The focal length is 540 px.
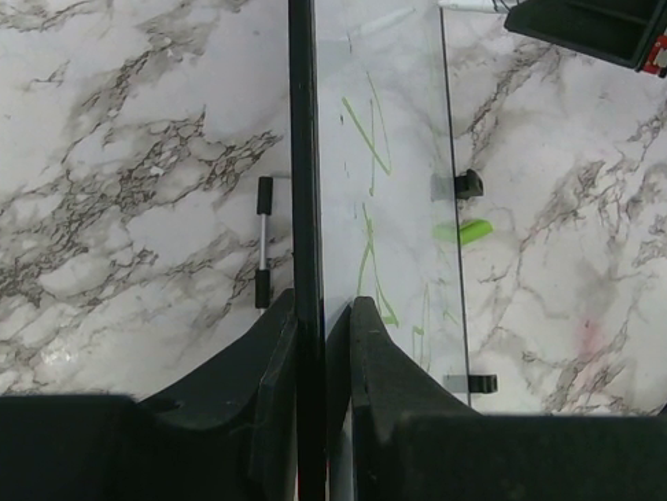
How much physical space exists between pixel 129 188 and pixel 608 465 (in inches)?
14.04

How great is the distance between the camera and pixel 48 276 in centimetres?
32.9

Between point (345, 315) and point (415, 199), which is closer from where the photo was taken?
point (345, 315)

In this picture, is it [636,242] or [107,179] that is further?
[636,242]

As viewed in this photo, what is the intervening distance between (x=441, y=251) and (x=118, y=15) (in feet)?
0.89

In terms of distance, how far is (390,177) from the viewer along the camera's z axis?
0.675 ft

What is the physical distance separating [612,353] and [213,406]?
0.47 m

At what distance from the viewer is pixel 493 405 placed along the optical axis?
1.363 feet

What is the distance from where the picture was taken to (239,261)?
14.47 inches

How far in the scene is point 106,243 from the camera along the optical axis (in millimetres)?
342

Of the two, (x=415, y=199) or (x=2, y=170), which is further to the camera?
(x=2, y=170)

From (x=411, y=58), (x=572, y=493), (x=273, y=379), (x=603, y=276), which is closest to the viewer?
(x=572, y=493)

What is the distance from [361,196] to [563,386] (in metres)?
0.35

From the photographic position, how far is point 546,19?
0.31 m

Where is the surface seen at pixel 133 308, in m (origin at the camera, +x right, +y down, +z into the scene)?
(-0.126, 0.036, 0.341)

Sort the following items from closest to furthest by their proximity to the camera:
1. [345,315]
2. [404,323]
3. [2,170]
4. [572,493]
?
[572,493] < [345,315] < [404,323] < [2,170]

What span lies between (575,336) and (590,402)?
0.184 feet

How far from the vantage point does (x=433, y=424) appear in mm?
34

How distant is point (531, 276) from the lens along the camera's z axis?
44.6cm

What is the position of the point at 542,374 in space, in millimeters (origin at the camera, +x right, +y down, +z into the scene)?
(171, 101, 436)

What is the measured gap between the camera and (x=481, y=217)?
0.44m

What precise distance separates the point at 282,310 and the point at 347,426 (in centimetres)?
3.1

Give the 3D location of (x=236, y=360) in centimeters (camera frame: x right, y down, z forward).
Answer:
(-1.7, 2.0, 9.8)
